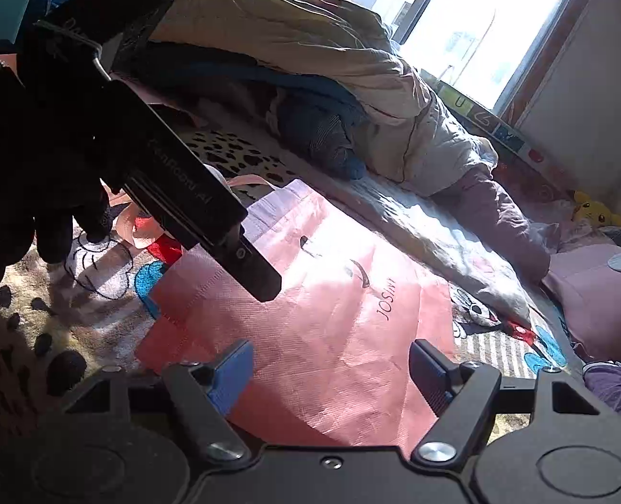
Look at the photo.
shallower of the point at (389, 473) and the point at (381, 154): point at (389, 473)
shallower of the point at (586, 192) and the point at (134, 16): point at (134, 16)
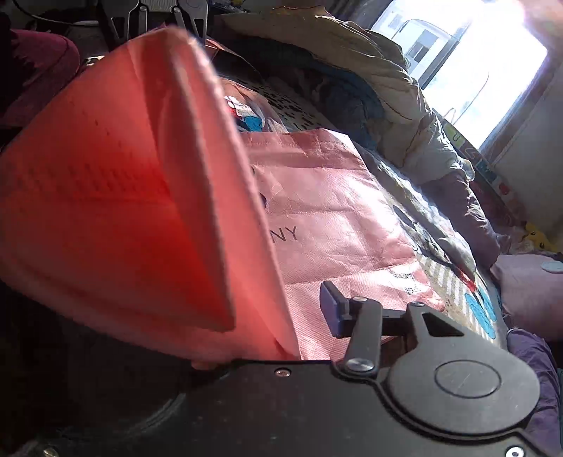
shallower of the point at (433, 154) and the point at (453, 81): point at (433, 154)
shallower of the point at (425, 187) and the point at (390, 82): point at (390, 82)
